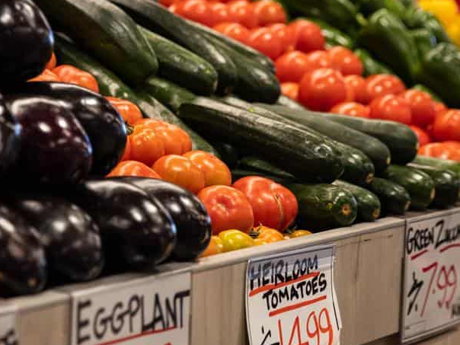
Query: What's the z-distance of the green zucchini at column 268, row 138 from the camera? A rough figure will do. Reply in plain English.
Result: The green zucchini at column 268, row 138 is at a depth of 1.8 m.
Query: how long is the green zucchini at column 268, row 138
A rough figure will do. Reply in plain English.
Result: The longest measurement of the green zucchini at column 268, row 138 is around 0.2 m.
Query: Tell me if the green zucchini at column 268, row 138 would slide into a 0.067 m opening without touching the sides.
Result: Yes
